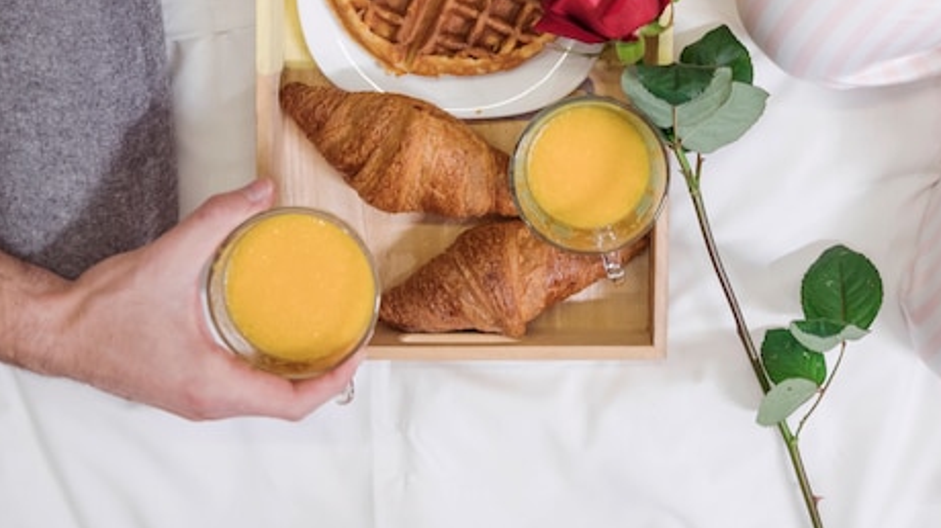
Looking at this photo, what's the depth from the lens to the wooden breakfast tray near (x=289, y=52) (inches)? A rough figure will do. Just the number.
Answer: 53
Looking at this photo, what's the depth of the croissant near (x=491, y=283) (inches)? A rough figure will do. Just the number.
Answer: 51
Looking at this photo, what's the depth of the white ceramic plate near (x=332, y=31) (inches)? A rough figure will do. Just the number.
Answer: 52
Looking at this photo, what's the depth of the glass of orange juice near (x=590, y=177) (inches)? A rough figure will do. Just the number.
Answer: 50
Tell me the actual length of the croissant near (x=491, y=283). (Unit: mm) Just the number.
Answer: 172
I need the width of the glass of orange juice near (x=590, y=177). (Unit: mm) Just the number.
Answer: 97
